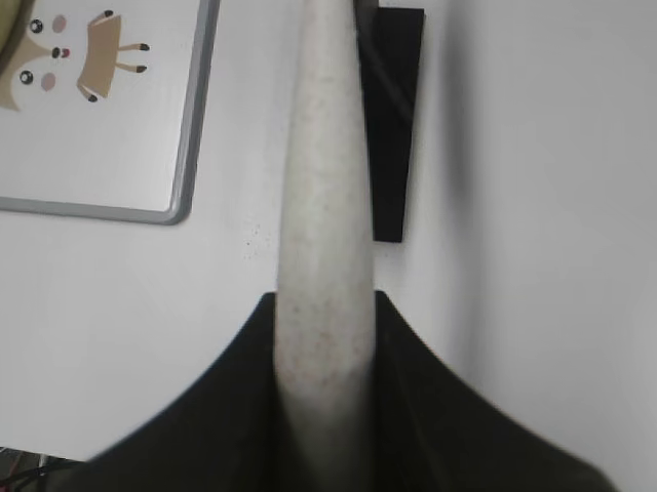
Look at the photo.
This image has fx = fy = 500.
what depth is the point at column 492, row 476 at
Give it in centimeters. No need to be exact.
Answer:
Approx. 6 centimeters
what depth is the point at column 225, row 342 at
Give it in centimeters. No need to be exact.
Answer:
Approx. 32 centimeters
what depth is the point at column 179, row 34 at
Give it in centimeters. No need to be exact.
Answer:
Approx. 34 centimeters
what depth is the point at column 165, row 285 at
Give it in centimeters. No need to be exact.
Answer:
Approx. 33 centimeters
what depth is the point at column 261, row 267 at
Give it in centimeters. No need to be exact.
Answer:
Approx. 32 centimeters
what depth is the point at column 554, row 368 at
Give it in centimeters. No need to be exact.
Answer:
Approx. 29 centimeters
